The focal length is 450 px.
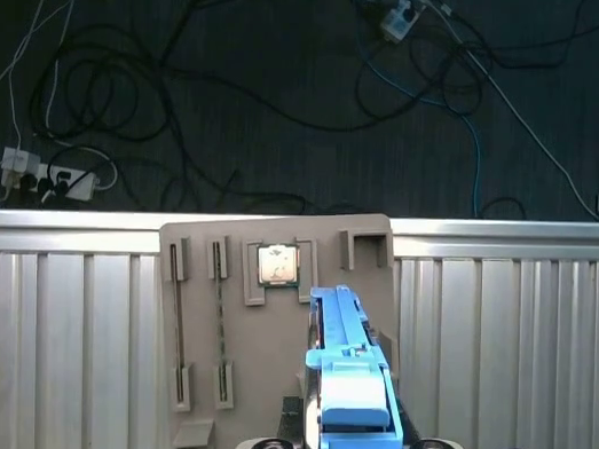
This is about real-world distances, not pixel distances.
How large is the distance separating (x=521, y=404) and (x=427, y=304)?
0.133m

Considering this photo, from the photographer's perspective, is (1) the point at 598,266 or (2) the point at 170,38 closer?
(1) the point at 598,266

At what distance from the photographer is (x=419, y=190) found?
121.5 centimetres

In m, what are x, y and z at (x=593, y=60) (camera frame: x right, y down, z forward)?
(0.809, -0.452, 1.216)

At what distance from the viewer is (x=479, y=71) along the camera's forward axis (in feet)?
3.980

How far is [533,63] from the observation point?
121.2cm

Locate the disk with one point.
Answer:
(345, 348)

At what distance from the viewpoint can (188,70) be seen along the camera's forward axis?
119.9 centimetres

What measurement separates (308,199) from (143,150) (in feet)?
1.463

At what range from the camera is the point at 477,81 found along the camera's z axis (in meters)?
1.213

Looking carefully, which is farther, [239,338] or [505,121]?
[505,121]

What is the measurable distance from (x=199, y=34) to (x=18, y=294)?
972mm

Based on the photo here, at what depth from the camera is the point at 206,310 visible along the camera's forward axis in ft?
1.304

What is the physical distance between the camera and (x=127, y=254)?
0.407 m

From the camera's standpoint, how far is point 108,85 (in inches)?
46.89

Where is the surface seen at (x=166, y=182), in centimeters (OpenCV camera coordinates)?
(-34.4, -10.8, 119.3)

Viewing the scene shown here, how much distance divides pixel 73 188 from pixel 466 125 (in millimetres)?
1045
